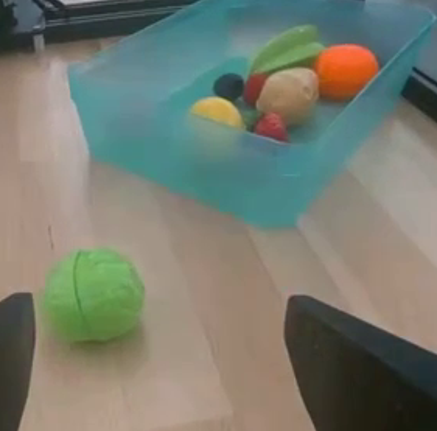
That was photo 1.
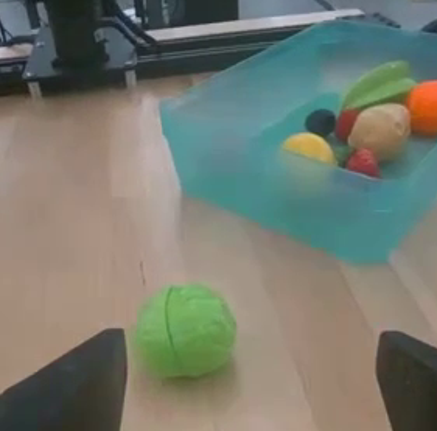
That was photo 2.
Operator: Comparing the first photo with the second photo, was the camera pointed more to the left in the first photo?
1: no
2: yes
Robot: 1
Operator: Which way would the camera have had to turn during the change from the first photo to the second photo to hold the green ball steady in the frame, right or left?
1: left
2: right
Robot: 2
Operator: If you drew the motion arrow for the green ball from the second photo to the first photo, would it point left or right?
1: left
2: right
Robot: 1
